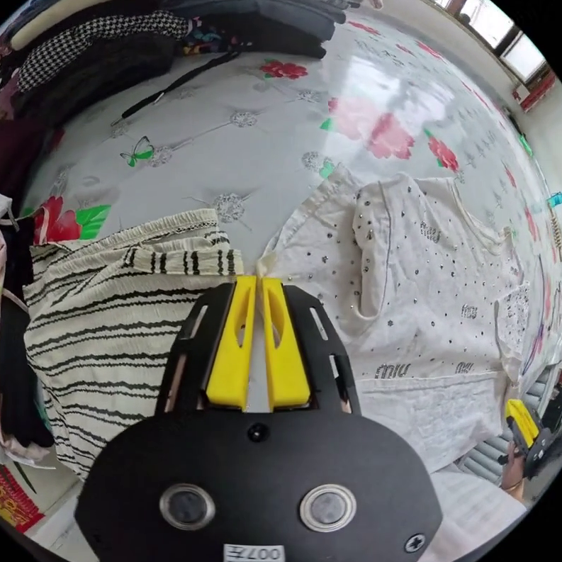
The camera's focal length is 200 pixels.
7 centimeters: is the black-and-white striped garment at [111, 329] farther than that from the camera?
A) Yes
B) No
A
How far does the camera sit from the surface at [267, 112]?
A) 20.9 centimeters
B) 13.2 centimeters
A
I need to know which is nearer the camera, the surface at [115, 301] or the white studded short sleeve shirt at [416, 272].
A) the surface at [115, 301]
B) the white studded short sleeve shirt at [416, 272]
A
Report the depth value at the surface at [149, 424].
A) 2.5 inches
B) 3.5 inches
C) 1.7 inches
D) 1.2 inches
C
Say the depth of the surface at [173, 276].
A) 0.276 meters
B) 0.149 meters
B
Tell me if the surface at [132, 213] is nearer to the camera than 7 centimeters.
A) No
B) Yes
A
